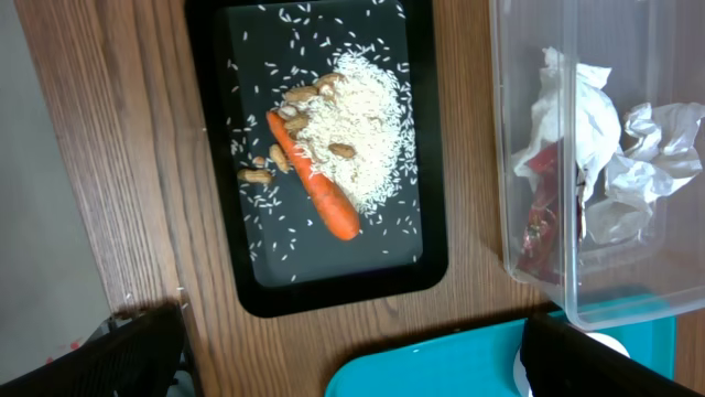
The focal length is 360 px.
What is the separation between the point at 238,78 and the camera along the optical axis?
0.298 m

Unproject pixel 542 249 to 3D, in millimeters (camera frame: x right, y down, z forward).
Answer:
(169, 45, 319)

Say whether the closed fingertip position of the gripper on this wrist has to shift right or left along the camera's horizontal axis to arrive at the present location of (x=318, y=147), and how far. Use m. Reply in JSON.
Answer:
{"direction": "left", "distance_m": 0.029}

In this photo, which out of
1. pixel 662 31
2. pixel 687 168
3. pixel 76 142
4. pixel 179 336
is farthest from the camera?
pixel 662 31

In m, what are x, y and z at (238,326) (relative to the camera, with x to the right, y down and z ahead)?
(-0.111, 0.122, 0.340)

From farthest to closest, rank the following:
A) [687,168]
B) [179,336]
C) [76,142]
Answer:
1. [687,168]
2. [76,142]
3. [179,336]

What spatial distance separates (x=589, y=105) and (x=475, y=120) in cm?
9.8

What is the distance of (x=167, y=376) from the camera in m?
0.088

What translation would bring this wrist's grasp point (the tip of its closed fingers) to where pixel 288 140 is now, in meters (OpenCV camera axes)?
(-0.054, -0.082, 0.201)

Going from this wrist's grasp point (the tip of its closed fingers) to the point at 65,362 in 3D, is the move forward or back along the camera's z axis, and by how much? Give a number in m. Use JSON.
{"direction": "back", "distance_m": 0.032}

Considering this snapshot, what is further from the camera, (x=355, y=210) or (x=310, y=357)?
(x=310, y=357)

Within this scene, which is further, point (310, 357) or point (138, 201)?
point (310, 357)

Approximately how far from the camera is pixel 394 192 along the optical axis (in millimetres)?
339

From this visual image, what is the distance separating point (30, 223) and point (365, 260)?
0.286m

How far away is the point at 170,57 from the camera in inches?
11.32

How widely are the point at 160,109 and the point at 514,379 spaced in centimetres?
45.4

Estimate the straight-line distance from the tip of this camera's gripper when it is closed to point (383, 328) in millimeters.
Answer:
291

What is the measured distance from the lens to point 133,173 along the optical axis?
299 mm

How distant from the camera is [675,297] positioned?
0.298 metres

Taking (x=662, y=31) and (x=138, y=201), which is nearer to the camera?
(x=138, y=201)

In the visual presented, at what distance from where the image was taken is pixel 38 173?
287mm

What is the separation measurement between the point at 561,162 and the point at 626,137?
13.3 cm

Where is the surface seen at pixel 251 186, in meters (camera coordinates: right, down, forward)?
(-0.091, -0.011, 0.316)

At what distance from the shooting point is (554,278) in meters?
0.296

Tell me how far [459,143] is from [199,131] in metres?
0.236

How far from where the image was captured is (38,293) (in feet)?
0.989

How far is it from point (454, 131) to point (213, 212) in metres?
0.234
